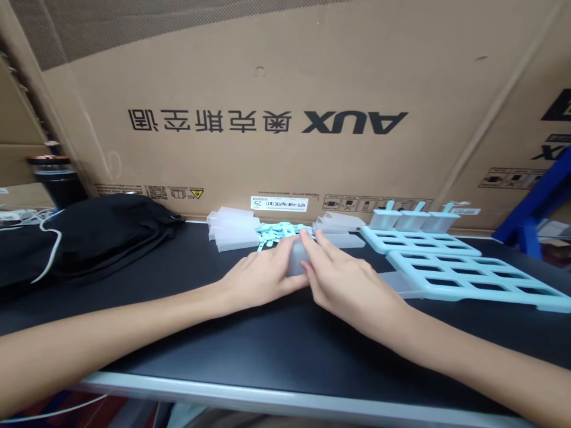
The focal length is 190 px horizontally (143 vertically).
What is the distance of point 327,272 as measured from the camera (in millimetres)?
199

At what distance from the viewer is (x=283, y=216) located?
506 millimetres

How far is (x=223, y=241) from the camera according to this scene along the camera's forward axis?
0.377 meters

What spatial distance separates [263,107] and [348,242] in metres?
1.085

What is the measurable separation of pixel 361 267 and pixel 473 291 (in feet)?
0.762

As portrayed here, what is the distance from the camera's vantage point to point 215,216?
1.456 feet

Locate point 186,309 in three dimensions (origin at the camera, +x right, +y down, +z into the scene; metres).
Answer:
(-0.105, 0.135, 0.189)

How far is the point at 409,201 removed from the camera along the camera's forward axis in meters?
0.487

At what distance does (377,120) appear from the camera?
15.47 inches

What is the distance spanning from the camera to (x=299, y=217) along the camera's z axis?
509mm

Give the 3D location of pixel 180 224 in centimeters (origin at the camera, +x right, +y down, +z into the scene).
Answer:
(-27.0, 3.6, 45.7)

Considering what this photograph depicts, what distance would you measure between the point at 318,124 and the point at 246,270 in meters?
0.386

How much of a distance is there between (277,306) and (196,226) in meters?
0.349

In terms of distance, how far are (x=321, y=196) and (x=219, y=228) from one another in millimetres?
263

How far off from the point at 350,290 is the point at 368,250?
0.260 metres

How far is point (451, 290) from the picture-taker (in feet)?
1.005

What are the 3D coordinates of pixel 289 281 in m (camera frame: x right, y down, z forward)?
(0.004, 0.115, 0.245)

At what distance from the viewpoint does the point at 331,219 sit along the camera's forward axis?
0.477 meters
